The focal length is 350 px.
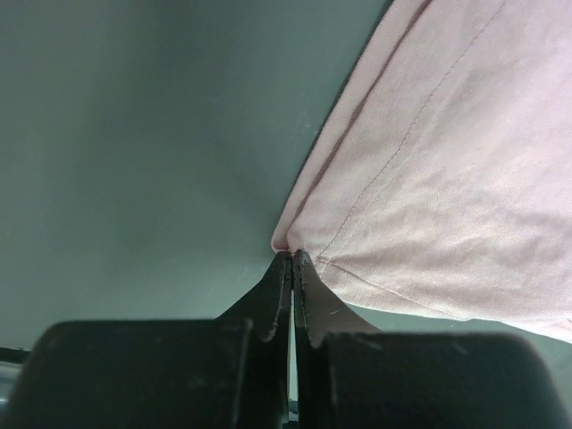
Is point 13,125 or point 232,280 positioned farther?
point 232,280

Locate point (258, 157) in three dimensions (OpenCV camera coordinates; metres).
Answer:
(-0.011, -0.021, 0.126)

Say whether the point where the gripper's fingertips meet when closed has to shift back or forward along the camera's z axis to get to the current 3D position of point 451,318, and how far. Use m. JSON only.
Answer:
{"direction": "forward", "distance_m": 0.038}

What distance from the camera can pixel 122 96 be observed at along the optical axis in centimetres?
10.8

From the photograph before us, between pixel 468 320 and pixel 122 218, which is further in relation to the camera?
pixel 468 320

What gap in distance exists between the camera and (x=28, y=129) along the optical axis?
10.9cm

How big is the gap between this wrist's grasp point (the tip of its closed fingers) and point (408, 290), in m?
0.063

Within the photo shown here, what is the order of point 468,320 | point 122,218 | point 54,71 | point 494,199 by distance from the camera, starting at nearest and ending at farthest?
point 54,71 → point 122,218 → point 494,199 → point 468,320

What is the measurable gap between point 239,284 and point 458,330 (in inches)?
5.13

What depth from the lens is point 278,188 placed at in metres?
0.134

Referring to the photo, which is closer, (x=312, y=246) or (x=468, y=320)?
(x=312, y=246)

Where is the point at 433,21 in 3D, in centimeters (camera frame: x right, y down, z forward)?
(4.5, -6.1, 10.8)

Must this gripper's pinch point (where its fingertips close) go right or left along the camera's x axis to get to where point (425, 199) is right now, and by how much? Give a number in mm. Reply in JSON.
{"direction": "right", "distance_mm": 55}

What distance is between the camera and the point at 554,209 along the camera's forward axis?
0.158 m

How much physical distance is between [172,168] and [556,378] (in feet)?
0.981

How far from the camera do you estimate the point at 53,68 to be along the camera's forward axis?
0.101 metres

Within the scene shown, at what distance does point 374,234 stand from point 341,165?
0.036m

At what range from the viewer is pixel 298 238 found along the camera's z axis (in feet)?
0.474

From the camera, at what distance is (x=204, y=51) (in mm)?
105

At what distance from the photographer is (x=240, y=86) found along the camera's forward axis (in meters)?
0.112

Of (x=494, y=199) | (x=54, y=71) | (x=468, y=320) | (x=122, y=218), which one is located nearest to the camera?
(x=54, y=71)

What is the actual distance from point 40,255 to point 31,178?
0.033 meters

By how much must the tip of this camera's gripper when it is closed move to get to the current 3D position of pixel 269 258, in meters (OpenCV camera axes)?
(-0.010, 0.000, 0.002)

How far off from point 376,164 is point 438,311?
0.320ft

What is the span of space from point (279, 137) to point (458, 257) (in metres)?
0.105

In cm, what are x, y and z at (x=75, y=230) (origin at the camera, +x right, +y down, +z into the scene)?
(-8.1, 0.6, 13.0)

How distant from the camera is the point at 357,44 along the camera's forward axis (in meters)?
0.111
